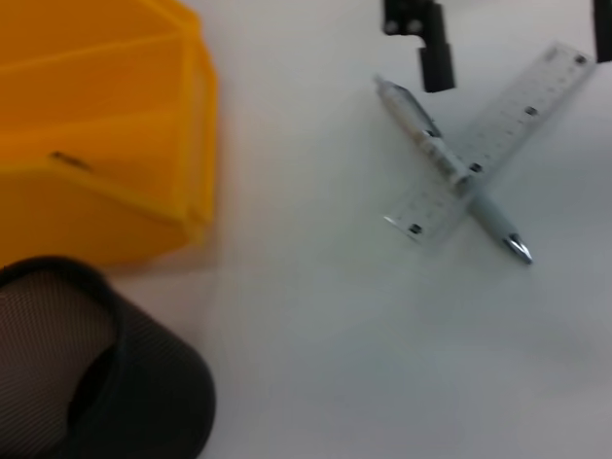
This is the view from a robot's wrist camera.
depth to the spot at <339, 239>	13.1 inches
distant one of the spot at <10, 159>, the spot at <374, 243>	the spot at <10, 159>
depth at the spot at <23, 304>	10.2 inches
